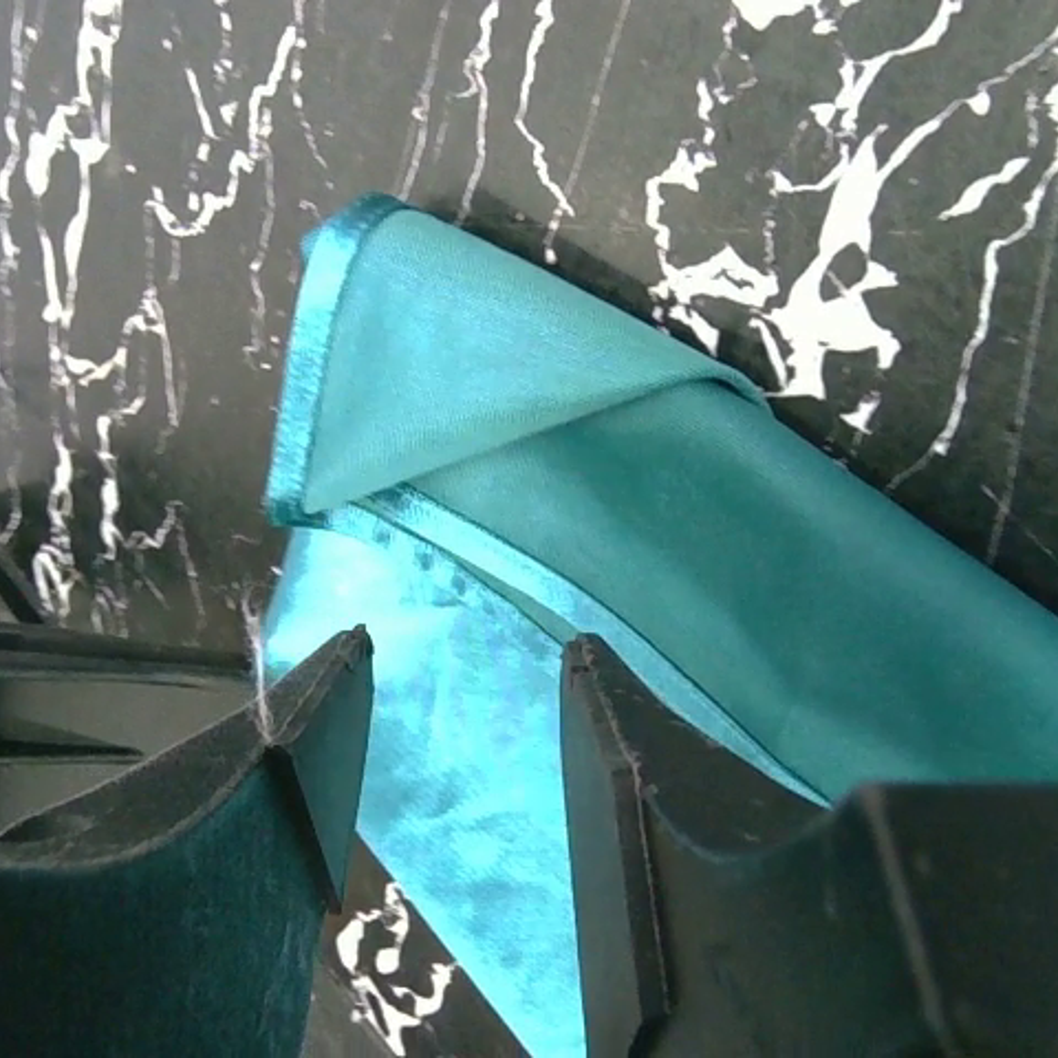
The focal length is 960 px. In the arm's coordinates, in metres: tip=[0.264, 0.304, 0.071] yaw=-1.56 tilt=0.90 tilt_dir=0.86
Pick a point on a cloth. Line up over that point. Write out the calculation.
Cloth: pixel (567, 479)
Where the gripper would land: (621, 577)
Gap right in the image: about -0.012 m
Gap up in the image: about 0.017 m
Image right, in the arm's axes = (cos(yaw), sin(yaw)) = (cos(-1.56), sin(-1.56)) = (0.011, -1.000)
Image up, in the arm's axes = (-sin(yaw), cos(yaw)) = (1.000, 0.011)
Move = gap right * image right + gap up * image up = -0.012 * (0.011, -1.000) + 0.017 * (1.000, 0.011) = (0.017, 0.012) m
Target = tip + move = (0.264, 0.304) + (0.017, 0.012) = (0.281, 0.316) m
Length of the move = sqrt(0.017^2 + 0.012^2) = 0.021 m
Lined up before the move (within 0.02 m)? 0.021 >= 0.02, so no
